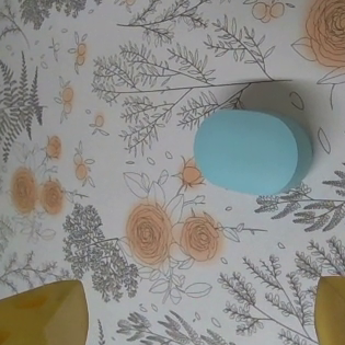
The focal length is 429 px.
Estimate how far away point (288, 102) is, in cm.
22.1
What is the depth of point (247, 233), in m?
0.234
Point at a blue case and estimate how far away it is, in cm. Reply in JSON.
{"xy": [253, 151], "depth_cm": 20.4}
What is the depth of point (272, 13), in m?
0.227
